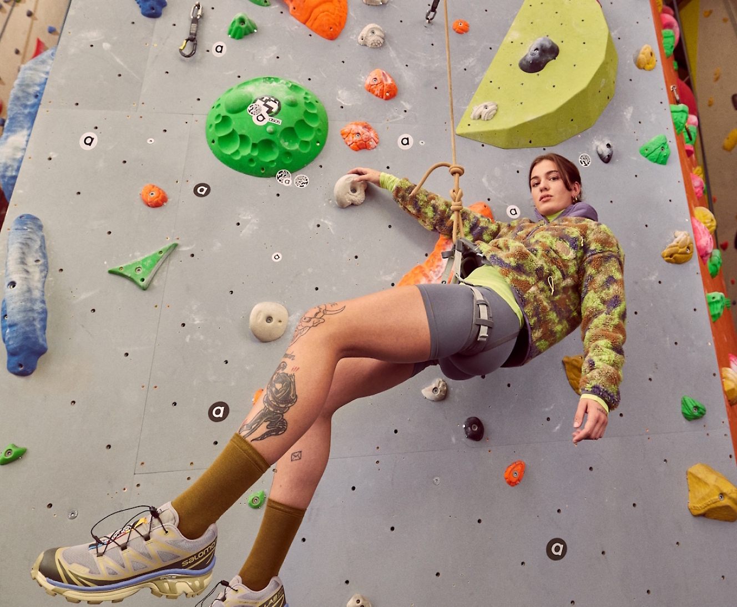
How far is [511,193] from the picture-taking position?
2.56m

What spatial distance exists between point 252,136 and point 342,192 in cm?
43

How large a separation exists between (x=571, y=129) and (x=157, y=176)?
6.38 ft

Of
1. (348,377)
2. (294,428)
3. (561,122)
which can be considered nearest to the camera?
(294,428)

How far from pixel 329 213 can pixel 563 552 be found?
161 centimetres

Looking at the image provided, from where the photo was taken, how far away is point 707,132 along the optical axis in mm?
4441

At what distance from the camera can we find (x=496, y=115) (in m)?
2.65

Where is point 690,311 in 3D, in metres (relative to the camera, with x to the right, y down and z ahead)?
(1.49, 0.04, 2.60)

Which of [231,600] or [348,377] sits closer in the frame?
[231,600]

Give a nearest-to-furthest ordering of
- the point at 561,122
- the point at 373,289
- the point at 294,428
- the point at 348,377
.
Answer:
the point at 294,428, the point at 348,377, the point at 373,289, the point at 561,122

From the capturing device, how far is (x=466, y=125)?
8.68 feet

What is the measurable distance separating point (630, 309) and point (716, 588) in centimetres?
116

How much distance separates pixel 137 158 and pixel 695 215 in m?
2.73

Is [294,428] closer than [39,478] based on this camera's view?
Yes

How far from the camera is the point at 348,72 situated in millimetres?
2602

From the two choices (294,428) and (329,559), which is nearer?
(294,428)

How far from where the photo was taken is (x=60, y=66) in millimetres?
2381

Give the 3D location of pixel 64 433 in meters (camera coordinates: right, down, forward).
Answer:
(-1.02, 0.43, 1.87)

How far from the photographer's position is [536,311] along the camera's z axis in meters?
1.64

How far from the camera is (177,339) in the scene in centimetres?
205

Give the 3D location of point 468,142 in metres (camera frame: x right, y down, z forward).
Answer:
(0.47, -0.76, 2.62)

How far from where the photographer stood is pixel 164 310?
2082 millimetres

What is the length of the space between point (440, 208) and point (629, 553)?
152 centimetres
